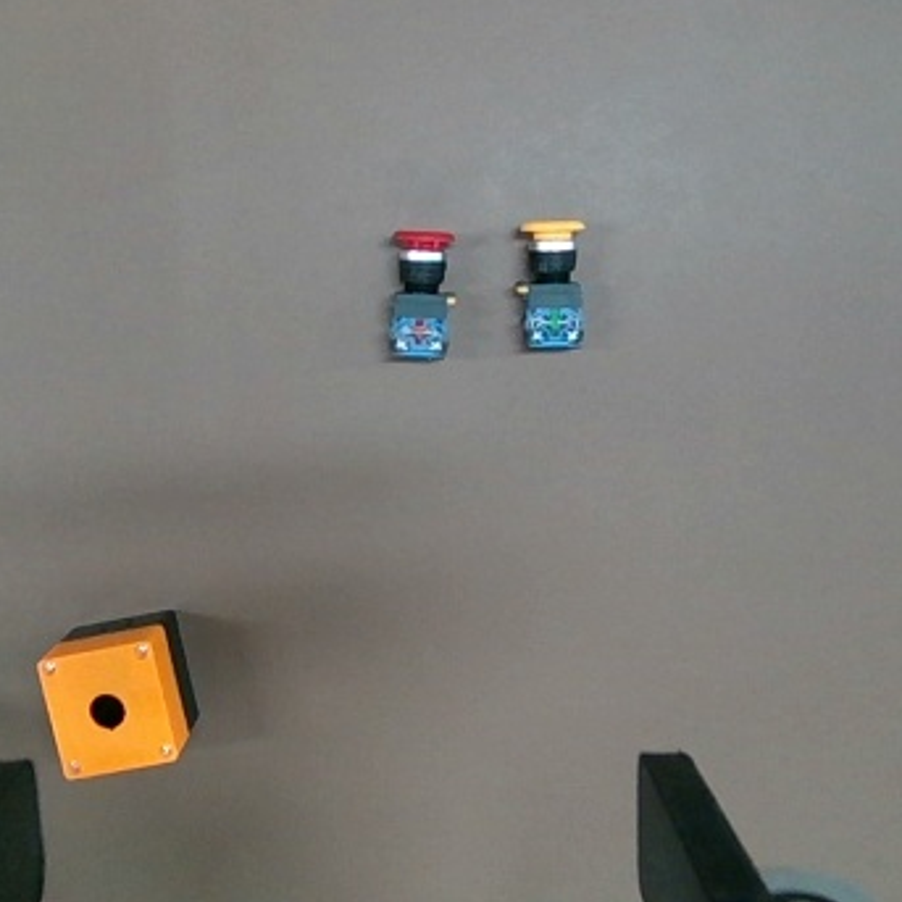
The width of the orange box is 0.086 metres.
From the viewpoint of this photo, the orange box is 0.610 metres away.
